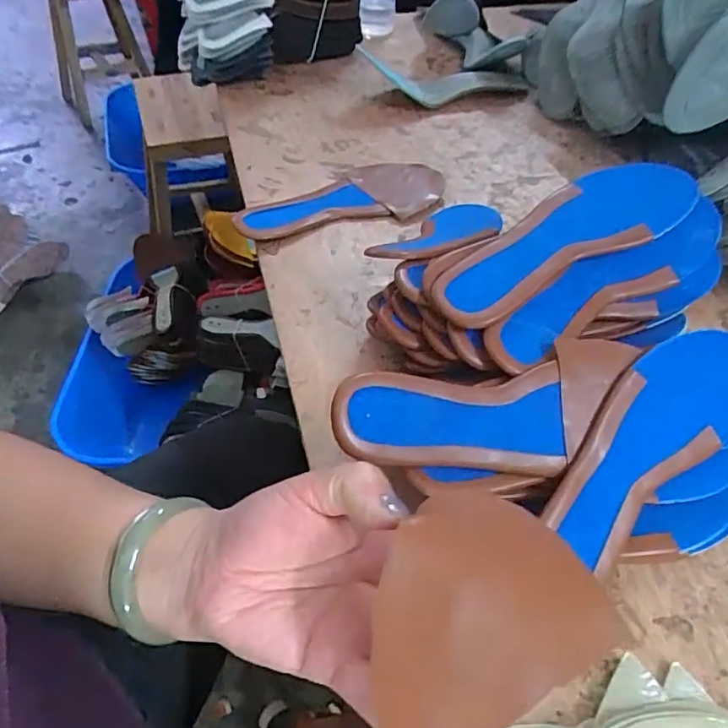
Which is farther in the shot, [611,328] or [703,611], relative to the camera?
[611,328]

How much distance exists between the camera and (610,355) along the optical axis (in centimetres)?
37.2

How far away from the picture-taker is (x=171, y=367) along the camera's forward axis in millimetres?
1222

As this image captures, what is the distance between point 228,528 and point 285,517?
35 millimetres

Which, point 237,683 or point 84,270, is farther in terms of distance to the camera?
point 84,270

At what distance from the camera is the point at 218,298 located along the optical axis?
3.726 feet

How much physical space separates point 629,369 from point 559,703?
201 mm

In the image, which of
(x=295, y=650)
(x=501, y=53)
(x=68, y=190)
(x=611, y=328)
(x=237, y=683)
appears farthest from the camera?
(x=68, y=190)

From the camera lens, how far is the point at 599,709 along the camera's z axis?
0.989ft

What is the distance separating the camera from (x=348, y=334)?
1.558ft

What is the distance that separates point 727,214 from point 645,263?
147 millimetres

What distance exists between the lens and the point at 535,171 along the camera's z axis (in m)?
0.648

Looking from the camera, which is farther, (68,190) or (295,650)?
(68,190)

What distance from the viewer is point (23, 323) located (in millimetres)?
1499

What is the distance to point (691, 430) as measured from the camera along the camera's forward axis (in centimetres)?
36.5

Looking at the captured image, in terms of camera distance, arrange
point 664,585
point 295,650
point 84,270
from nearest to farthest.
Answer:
point 295,650
point 664,585
point 84,270

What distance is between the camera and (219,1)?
0.712m

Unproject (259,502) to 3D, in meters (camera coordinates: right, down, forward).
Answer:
(-0.048, 0.064, 0.260)

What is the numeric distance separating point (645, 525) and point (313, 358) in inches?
10.25

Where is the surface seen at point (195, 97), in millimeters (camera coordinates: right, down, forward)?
(-399, -631, 1343)

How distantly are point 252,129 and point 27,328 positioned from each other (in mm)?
1117

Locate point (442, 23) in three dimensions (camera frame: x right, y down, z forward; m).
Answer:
(0.113, -0.489, 0.813)

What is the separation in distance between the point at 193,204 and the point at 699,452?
149.0 cm
